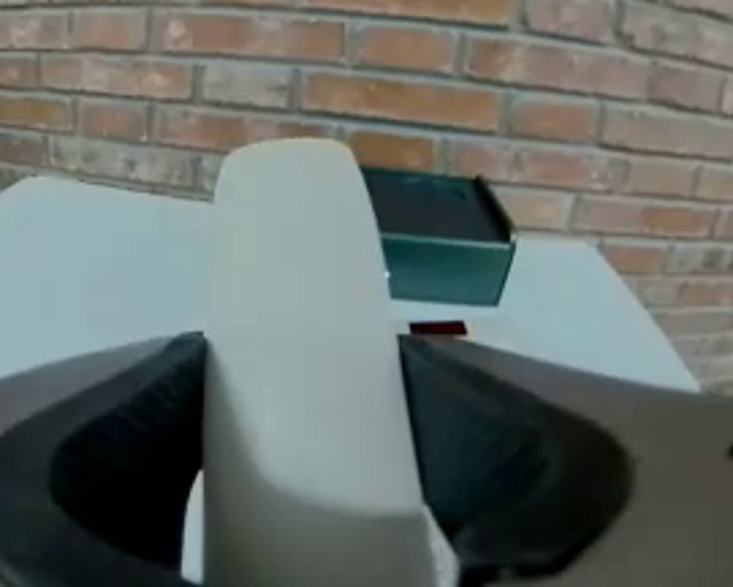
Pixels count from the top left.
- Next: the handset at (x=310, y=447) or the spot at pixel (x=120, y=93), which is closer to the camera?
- It looks like the handset at (x=310, y=447) is nearer.
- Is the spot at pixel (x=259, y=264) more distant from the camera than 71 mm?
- Yes.
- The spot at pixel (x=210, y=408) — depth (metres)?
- Roughly 0.099 m.
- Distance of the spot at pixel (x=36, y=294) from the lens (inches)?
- About 12.8 in.
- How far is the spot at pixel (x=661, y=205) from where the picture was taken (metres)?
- Close to 0.516 m.
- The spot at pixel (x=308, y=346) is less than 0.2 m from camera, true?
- Yes.
